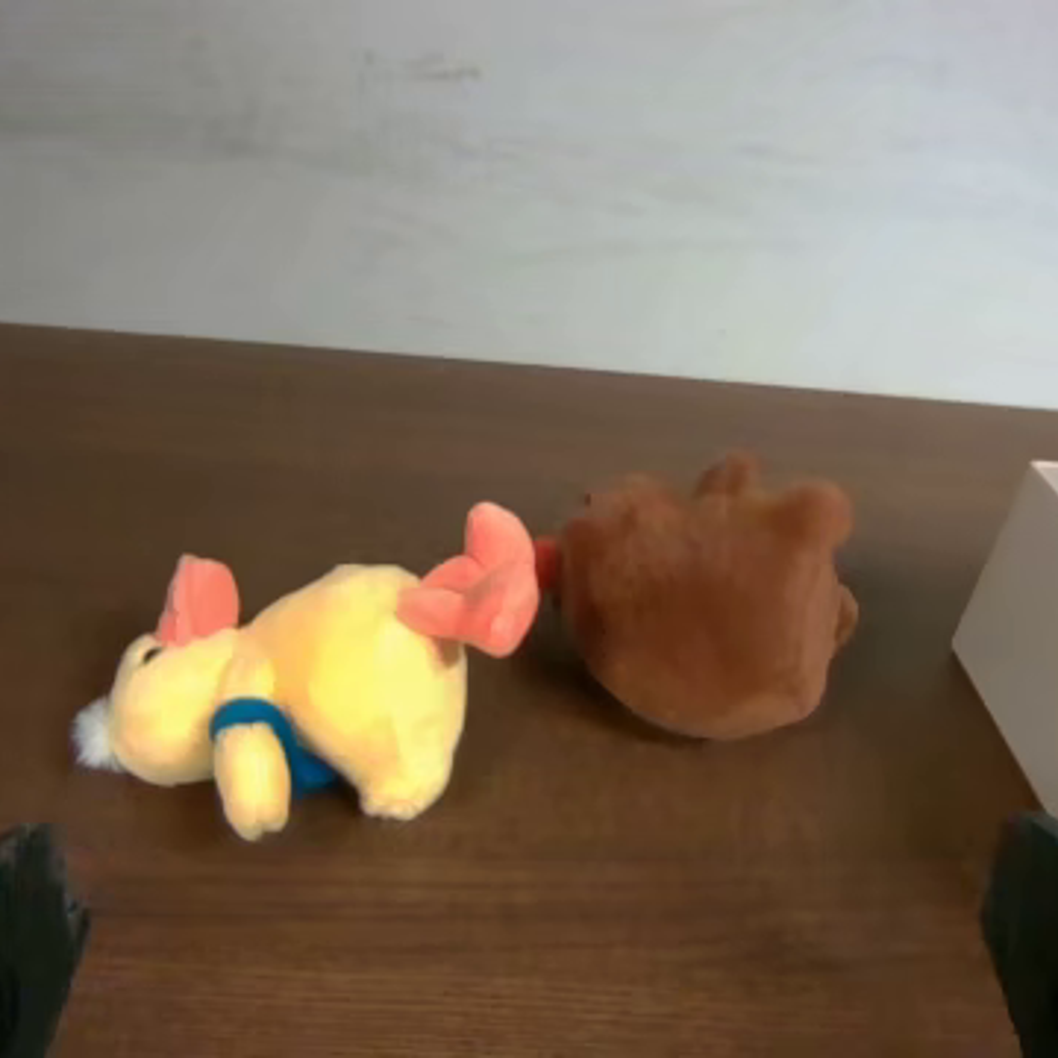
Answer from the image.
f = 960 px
To grasp the brown plush toy near x=692, y=577, what opening width is needed?
10.2 cm

